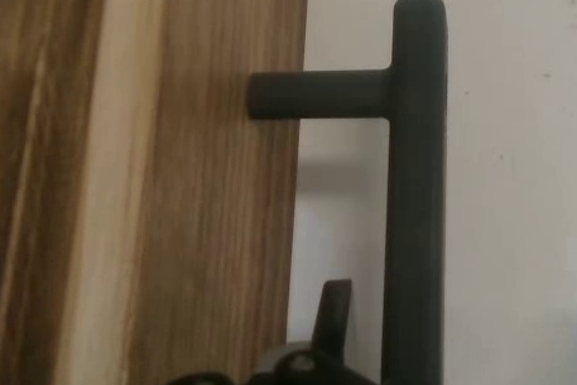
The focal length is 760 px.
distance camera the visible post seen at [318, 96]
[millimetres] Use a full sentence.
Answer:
From where the picture was taken, the visible post seen at [318, 96] is about 209 millimetres away.
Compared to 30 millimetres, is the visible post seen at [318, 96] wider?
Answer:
No.
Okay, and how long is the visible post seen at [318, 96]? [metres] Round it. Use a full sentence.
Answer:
The actual length of the visible post seen at [318, 96] is close to 0.04 metres.
